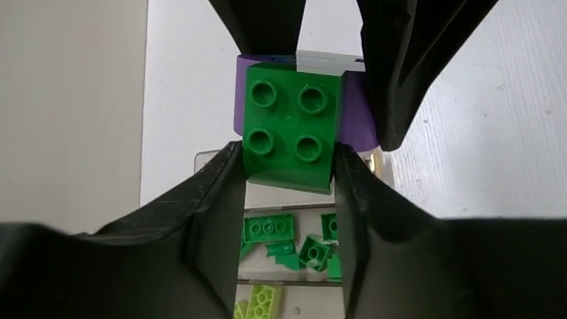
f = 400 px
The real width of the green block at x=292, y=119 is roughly three centimetres.
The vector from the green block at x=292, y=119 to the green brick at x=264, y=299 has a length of forty-one centimetres.
